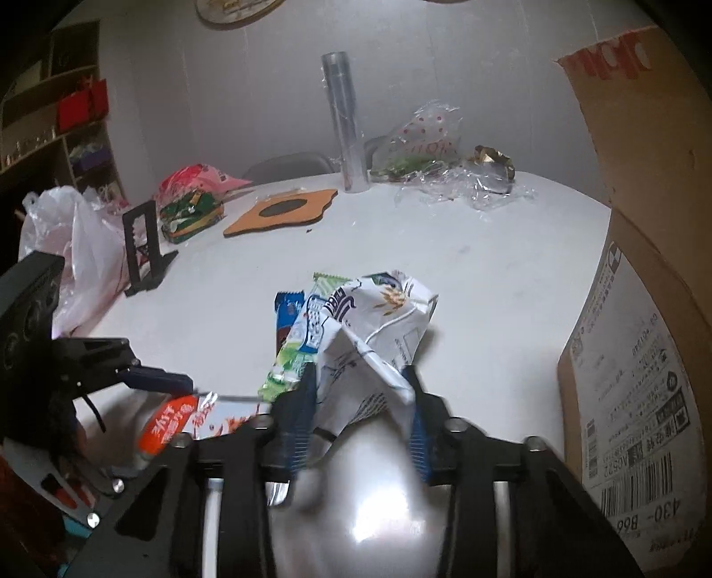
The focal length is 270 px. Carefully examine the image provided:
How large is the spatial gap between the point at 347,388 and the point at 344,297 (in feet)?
0.15

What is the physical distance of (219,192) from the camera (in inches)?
25.58

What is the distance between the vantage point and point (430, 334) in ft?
0.64

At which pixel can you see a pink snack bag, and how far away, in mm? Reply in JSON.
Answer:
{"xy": [196, 200], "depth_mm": 471}

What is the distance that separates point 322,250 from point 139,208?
0.33 m

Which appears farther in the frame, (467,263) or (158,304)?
(158,304)

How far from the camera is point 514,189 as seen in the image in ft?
1.44

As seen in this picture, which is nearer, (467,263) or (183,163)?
(467,263)

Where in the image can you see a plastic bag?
[76,249]

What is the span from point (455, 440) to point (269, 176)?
1.04m

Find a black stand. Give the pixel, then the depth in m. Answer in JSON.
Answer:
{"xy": [143, 249], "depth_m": 0.351}

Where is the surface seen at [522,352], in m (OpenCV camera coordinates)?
(0.119, 0.035, 0.165)

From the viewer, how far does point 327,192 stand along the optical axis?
1.698ft

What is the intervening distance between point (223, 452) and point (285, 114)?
1.29m

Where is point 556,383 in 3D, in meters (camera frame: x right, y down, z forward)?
(0.133, 0.053, 0.140)

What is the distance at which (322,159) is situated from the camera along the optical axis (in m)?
0.90

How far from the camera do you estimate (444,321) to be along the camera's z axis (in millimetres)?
204

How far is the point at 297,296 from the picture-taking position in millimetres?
223

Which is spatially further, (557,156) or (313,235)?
(557,156)

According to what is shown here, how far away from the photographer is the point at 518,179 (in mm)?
517
